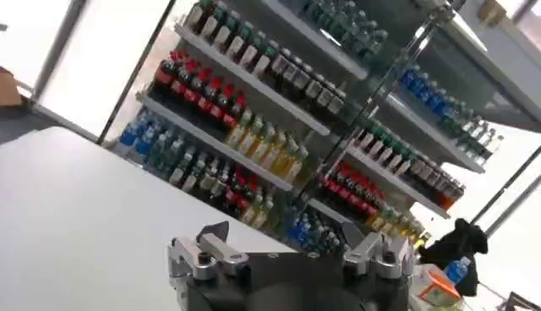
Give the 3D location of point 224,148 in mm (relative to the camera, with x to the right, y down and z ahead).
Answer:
(-233, -54, 1390)

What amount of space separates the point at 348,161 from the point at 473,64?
84.4 centimetres

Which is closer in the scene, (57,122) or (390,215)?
(390,215)

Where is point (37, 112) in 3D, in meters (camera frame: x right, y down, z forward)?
(-1.561, -0.309, 1.848)

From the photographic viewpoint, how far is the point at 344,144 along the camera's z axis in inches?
52.14

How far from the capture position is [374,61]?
4.716ft

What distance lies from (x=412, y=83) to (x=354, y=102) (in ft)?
1.259

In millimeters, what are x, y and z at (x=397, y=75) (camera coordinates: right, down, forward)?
(593, -391, 1302)

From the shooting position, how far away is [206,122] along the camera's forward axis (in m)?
1.406

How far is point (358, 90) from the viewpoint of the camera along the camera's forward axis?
1.425 meters

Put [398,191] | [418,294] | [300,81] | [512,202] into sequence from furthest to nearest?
[512,202]
[398,191]
[300,81]
[418,294]

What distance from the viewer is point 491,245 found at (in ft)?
8.291

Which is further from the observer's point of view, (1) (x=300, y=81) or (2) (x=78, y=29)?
(2) (x=78, y=29)

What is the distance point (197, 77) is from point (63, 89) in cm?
113.7

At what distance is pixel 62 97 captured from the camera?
72.52 inches

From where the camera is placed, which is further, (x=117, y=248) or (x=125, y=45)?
(x=125, y=45)

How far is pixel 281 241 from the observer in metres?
1.574

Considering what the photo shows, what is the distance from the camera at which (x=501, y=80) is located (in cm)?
148.6

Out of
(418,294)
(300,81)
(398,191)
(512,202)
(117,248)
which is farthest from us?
(512,202)

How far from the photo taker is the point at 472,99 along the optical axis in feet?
5.417

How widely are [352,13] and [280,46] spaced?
399 millimetres

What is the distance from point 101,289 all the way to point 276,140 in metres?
1.167

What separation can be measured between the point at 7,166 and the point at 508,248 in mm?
3428
